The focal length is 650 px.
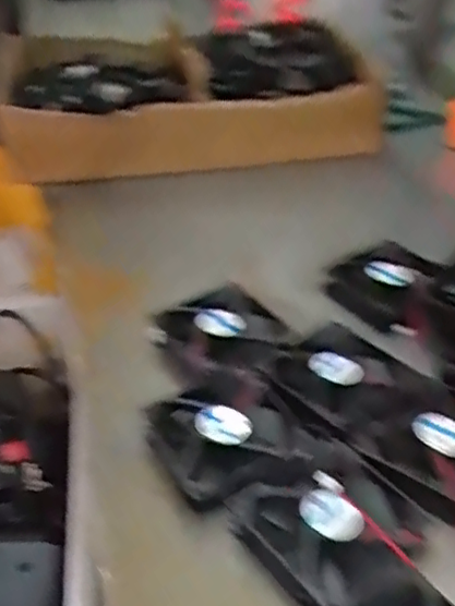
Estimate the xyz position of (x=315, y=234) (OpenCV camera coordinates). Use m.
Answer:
(0.129, -0.099, 0.953)

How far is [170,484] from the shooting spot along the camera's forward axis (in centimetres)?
44.4

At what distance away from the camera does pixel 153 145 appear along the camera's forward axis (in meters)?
0.805

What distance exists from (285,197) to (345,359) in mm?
439

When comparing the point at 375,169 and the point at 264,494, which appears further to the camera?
the point at 375,169

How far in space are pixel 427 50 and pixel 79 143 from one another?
614 millimetres

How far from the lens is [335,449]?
439 mm

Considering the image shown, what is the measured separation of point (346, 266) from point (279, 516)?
27.7cm

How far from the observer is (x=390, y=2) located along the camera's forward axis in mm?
1110

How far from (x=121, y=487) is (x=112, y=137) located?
1.462 ft

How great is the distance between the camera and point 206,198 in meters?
0.859

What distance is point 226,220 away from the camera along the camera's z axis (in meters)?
0.893

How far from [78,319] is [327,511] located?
22.29 inches

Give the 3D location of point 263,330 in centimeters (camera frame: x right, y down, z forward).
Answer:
(3.0, 2.3, 53.9)

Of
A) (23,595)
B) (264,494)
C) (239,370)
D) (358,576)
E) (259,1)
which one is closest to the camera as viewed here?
(358,576)

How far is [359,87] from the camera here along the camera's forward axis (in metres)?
0.819

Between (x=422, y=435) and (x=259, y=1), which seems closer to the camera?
(x=422, y=435)

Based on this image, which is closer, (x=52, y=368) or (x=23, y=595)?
(x=23, y=595)

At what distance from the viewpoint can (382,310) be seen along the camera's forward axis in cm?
58.8

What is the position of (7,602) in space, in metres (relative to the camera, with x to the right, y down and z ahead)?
(-0.190, 0.258, 0.556)

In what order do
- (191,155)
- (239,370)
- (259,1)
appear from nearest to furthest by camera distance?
(239,370), (191,155), (259,1)

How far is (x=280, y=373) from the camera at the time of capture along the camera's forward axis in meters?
0.504

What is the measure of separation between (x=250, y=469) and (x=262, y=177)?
0.528 meters
